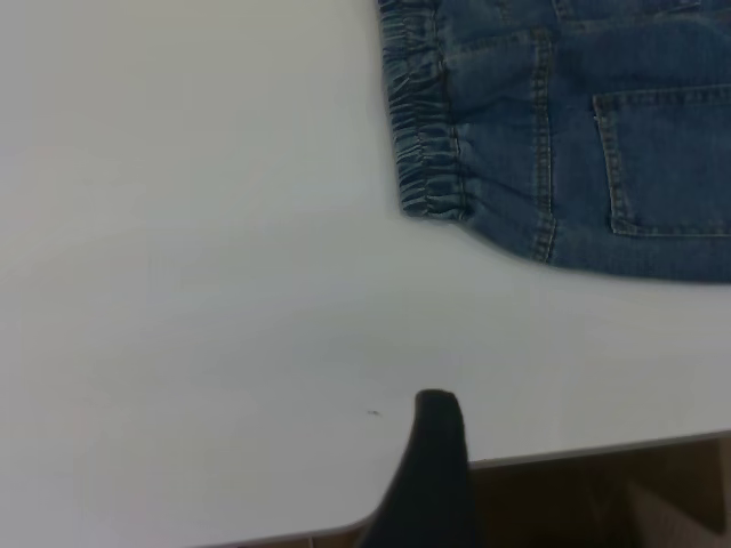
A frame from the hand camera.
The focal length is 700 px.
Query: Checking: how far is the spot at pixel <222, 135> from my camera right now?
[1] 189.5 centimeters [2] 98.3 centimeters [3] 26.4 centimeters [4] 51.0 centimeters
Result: 4
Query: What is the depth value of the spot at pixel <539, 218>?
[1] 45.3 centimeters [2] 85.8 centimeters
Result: 1
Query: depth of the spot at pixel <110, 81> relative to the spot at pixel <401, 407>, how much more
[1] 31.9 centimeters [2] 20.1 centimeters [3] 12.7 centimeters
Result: 3
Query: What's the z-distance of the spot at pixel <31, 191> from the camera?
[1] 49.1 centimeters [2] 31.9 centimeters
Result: 1
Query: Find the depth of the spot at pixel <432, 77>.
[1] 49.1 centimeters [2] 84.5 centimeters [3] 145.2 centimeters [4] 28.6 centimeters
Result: 1
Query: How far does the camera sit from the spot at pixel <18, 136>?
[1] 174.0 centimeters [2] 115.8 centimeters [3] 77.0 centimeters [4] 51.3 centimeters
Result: 4
